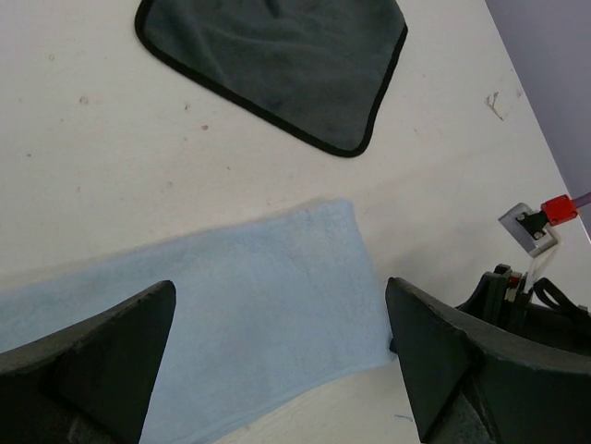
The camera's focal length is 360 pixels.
- Give me the depth of the spot at (126, 318). I need it in cm.
- From where the picture was taken, the spot at (126, 318) is about 10.4 cm away.
- Give me the depth of the spot at (509, 147). I need it in cm.
- From where the picture was taken, the spot at (509, 147) is about 54.5 cm away.
- Give me the depth of the spot at (371, 248). I need it in cm.
- From where the picture was taken, the spot at (371, 248) is about 40.9 cm away.
- Give me the depth of the spot at (260, 425). I need it in cm.
- From where the picture was taken, the spot at (260, 425) is about 32.4 cm away.
- Give me the depth of the spot at (337, 51). I need it in cm.
- From where the picture was taken, the spot at (337, 51) is about 44.1 cm away.
- Give me the depth of the spot at (217, 34). I need it in cm.
- From where the picture was taken, the spot at (217, 34) is about 38.0 cm away.
- Find the distance between the spot at (126, 318) and the spot at (323, 201). I need it in cm.
- distance from the spot at (126, 318) to the spot at (323, 201) is roughly 30.8 cm
